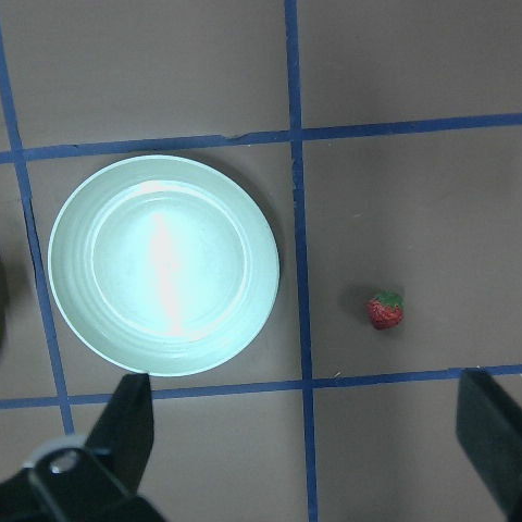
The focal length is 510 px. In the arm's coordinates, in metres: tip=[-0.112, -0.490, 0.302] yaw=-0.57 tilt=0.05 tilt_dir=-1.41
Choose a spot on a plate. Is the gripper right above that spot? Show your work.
Plate: at (163, 255)
Going straight down, the gripper lands at: (277, 221)
Error right in the image ≈ -0.101 m
Error up in the image ≈ -0.027 m
Image right, in the arm's axes = (cos(yaw), sin(yaw)) = (cos(-0.57), sin(-0.57)) = (0.842, -0.540)
Image up, in the arm's axes = (-sin(yaw), cos(yaw)) = (0.540, 0.842)
Move = error right × image right + error up × image up = -0.101 × (0.842, -0.540) + (-0.027) × (0.540, 0.842) = (-0.100, 0.032) m
Target = tip + move = (-0.112, -0.490) + (-0.100, 0.032) = (-0.212, -0.458) m
Length of the move = √((-0.100)² + 0.032²) = 0.105 m
Lined up (within 0.02 m)? 0.105 ≥ 0.02, so no
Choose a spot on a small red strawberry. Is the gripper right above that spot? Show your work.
Small red strawberry: at (385, 307)
Going straight down, the gripper lands at: (277, 221)
Error right in the image ≈ 0.094 m
Error up in the image ≈ -0.075 m
Image right, in the arm's axes = (cos(yaw), sin(yaw)) = (cos(-0.57), sin(-0.57)) = (0.842, -0.540)
Image up, in the arm's axes = (-sin(yaw), cos(yaw)) = (0.540, 0.842)
Move = error right × image right + error up × image up = 0.094 × (0.842, -0.540) + (-0.075) × (0.540, 0.842) = (0.039, -0.114) m
Target = tip + move = (-0.112, -0.490) + (0.039, -0.114) = (-0.073, -0.604) m
Length of the move = √(0.039² + (-0.114)²) = 0.120 m
Lined up (within 0.02 m)? 0.120 ≥ 0.02, so no
